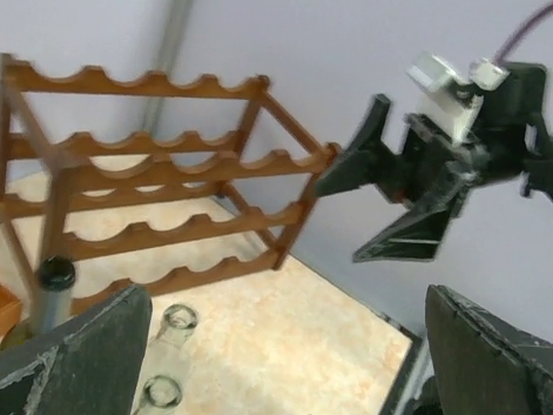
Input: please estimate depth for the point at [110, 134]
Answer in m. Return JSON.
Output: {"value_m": 1.069}
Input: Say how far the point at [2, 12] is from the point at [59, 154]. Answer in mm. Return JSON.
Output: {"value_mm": 288}
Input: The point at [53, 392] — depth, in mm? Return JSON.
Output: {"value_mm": 89}
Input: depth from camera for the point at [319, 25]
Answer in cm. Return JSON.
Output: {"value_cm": 89.9}
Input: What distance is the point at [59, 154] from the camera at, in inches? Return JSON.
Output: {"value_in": 21.6}
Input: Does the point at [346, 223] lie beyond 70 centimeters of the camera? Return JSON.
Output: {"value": true}
